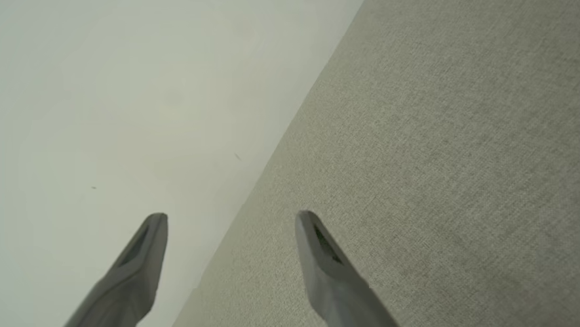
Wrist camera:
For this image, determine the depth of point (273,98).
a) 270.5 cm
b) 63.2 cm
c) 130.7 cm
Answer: b) 63.2 cm
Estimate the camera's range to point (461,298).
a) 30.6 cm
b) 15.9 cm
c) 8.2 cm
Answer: b) 15.9 cm
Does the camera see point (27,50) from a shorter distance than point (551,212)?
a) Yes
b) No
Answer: b) No
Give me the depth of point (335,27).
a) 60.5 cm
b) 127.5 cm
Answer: a) 60.5 cm
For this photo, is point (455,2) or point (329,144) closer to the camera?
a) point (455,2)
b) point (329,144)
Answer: a) point (455,2)
